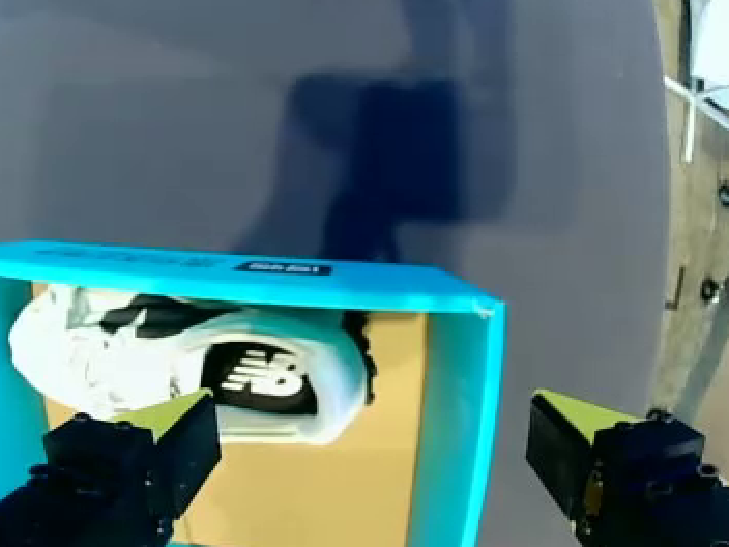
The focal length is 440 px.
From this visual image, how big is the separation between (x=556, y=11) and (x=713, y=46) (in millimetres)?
1264

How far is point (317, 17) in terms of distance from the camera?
0.31 metres

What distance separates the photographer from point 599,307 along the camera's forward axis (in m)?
0.35

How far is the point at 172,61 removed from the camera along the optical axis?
1.013 ft

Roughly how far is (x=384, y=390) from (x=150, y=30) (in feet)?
1.20

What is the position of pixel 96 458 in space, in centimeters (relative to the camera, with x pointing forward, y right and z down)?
(6.4, -4.9, 3.5)

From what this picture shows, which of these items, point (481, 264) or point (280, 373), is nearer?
point (280, 373)

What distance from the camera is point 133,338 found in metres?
0.24

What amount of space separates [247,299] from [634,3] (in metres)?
0.45

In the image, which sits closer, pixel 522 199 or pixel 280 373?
pixel 280 373

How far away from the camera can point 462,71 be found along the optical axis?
321mm

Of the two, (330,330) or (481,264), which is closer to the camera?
(330,330)

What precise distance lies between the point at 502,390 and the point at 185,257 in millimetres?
273

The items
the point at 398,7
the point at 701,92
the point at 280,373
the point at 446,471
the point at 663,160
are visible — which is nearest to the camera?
the point at 446,471

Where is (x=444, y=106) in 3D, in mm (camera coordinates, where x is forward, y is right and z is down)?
(324, 63, -131)

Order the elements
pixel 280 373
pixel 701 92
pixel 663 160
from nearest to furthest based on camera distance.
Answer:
1. pixel 280 373
2. pixel 663 160
3. pixel 701 92

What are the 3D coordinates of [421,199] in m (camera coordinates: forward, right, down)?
(0.332, 0.044, -0.056)

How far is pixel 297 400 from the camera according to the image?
0.928 ft

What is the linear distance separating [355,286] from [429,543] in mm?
219

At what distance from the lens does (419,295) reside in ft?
0.65

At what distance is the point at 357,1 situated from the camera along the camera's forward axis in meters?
0.31

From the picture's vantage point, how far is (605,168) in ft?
1.10

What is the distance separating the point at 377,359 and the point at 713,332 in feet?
4.89
